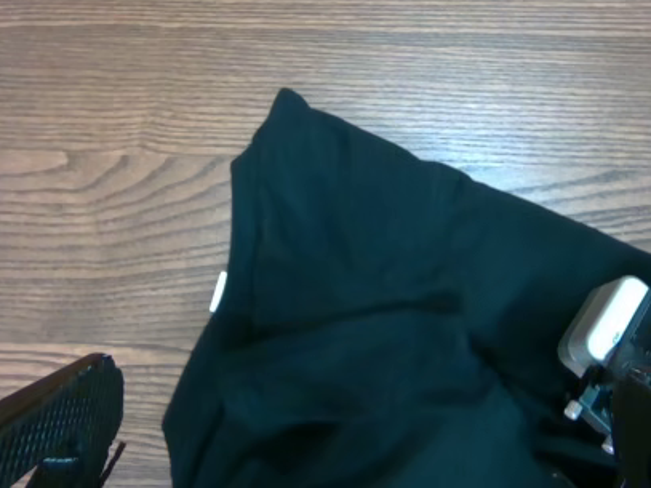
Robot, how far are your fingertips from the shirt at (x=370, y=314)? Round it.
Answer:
About 0.23 m.
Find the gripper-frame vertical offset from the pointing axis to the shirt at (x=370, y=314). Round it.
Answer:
0.14 m down.
